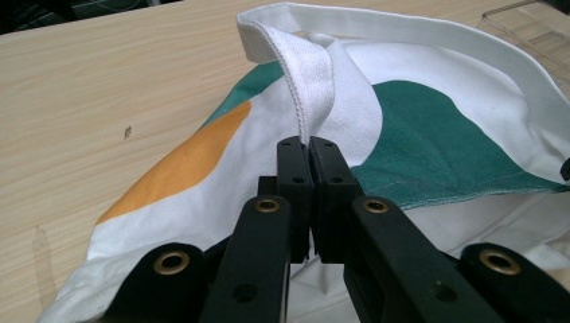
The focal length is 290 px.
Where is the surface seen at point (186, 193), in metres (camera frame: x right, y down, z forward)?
(-0.067, 0.021, 0.197)

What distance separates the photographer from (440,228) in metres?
0.219

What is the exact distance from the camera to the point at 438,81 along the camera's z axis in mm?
236

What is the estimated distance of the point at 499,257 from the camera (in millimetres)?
60

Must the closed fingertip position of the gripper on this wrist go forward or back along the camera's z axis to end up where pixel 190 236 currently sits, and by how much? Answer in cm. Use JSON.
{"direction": "forward", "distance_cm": 7.4}

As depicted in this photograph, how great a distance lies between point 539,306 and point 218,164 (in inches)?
6.98

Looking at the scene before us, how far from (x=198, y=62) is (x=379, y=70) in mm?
214

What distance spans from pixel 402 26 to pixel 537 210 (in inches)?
7.00

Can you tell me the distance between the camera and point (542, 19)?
473mm

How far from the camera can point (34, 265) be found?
204 mm

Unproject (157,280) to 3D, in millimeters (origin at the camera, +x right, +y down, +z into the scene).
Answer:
(-24, 23, 55)

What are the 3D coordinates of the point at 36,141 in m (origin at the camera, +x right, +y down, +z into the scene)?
(-0.226, -0.018, 0.263)

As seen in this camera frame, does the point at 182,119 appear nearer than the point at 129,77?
Yes

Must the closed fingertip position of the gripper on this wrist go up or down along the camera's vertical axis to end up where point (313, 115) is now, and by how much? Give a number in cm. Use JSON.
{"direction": "up", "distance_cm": 2.3}

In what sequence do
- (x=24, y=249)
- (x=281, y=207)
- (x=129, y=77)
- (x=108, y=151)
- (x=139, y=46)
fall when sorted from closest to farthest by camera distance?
(x=281, y=207)
(x=24, y=249)
(x=108, y=151)
(x=129, y=77)
(x=139, y=46)

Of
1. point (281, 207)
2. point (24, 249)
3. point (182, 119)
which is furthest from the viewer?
point (182, 119)

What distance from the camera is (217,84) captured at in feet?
1.066

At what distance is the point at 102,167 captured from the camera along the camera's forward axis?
0.253 metres

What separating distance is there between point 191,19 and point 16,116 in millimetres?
231

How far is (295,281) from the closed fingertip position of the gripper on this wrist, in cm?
9.3

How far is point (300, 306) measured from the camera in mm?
168

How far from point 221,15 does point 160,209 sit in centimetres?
32.0

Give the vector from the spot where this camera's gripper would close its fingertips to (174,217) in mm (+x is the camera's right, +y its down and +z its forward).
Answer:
(-82, 35, 79)

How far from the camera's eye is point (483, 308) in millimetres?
47

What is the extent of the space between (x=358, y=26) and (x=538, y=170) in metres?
0.169

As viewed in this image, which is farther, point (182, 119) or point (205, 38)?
point (205, 38)

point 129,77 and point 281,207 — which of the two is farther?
point 129,77
